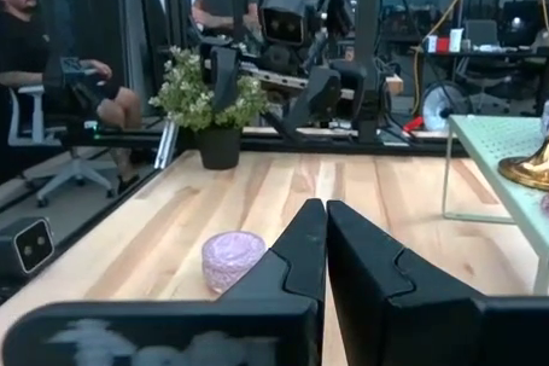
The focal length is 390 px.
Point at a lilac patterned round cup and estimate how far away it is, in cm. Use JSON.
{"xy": [233, 250], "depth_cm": 37.4}
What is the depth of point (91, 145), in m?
0.854
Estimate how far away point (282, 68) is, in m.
0.418
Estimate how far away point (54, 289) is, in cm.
38.0
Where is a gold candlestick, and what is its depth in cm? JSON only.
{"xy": [533, 172], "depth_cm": 28.2}
